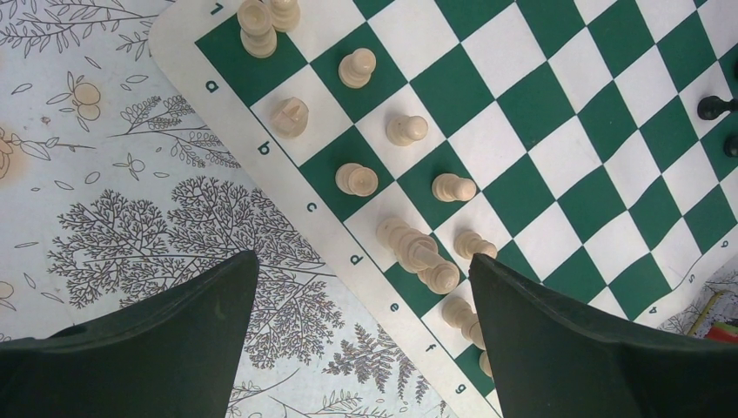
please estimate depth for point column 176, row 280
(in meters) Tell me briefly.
From the lens, point column 176, row 280 is about 0.186 m away.
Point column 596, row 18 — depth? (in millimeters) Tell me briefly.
Point column 596, row 18 is at a depth of 219 mm.
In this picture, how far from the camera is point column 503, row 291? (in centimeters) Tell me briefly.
The camera sees point column 503, row 291 at a depth of 11.3 cm.
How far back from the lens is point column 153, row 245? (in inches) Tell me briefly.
The camera sees point column 153, row 245 at a depth of 7.1 in.
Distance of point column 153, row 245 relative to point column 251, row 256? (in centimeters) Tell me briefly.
The real-world distance between point column 251, row 256 and point column 153, row 245 is approximately 7.2 cm.
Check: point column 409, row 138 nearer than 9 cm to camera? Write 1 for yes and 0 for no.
0
